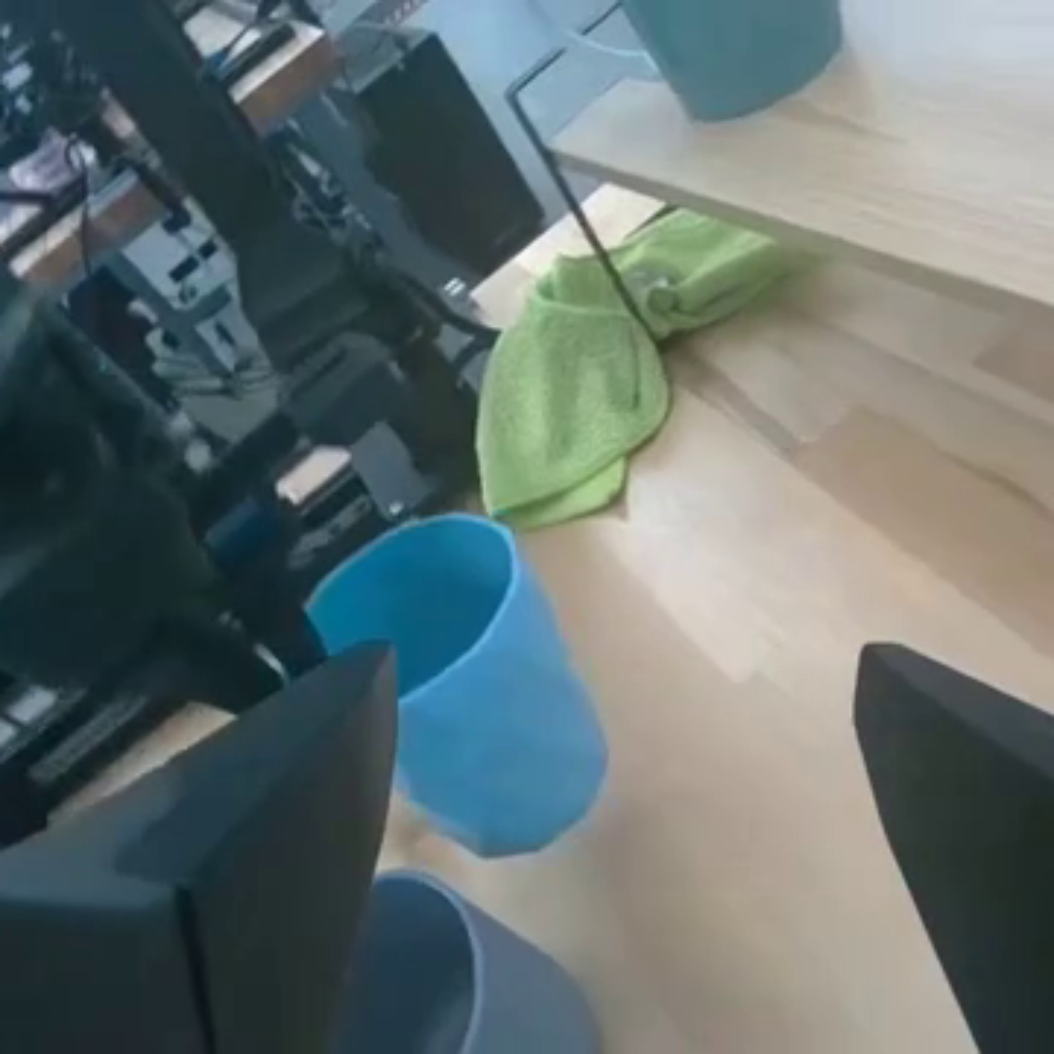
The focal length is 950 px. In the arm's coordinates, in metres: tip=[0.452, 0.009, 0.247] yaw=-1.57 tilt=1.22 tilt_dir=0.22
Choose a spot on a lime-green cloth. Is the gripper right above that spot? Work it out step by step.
Lime-green cloth: pixel (572, 405)
Spot straight below the gripper: below the picture
Gap right in the picture ~ -0.122 m
Gap up in the picture ~ 0.366 m
Picture right, in the arm's axes = (cos(yaw), sin(yaw)) = (cos(-1.57), sin(-1.57)) = (0.001, -1.000)
Picture up, in the arm's axes = (-sin(yaw), cos(yaw)) = (1.000, 0.001)
Move = gap right * picture right + gap up * picture up = -0.122 * (0.001, -1.000) + 0.366 * (1.000, 0.001) = (0.366, 0.122) m
Target = tip + move = (0.452, 0.009) + (0.366, 0.122) = (0.818, 0.131) m
Length of the move = sqrt(0.366**2 + 0.122**2) = 0.386 m
Lined up (within 0.02 m)? 0.386 >= 0.02, so no
